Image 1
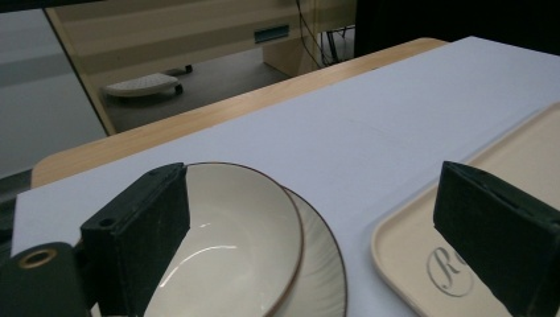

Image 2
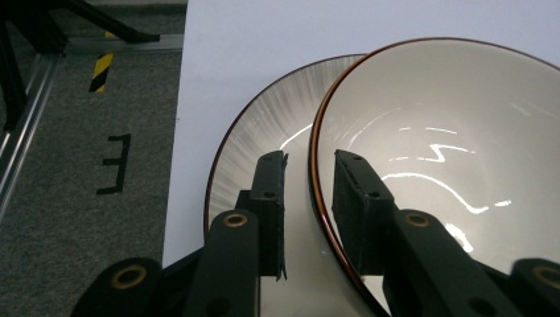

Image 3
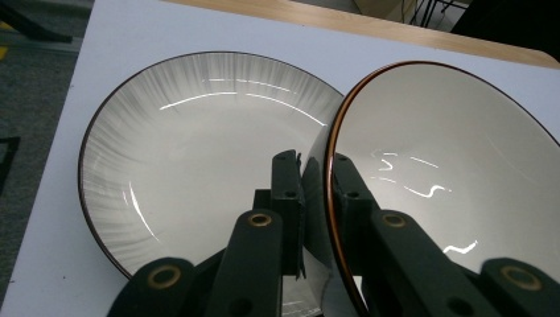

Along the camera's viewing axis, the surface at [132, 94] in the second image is 0.979 m out.
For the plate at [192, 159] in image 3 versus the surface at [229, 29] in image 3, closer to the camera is the plate at [192, 159] in image 3.
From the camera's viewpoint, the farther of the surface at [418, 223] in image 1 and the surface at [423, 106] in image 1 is the surface at [423, 106] in image 1.
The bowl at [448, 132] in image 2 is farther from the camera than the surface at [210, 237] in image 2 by 0.064 m.
